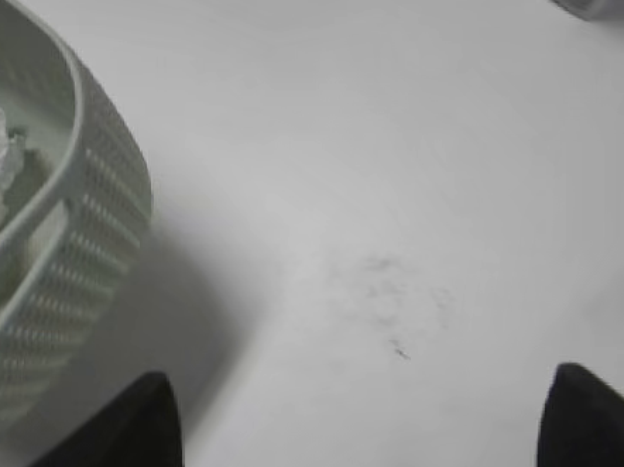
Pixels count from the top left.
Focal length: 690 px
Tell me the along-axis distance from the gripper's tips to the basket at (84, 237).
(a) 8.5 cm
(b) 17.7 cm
a
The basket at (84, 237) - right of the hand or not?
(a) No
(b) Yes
a
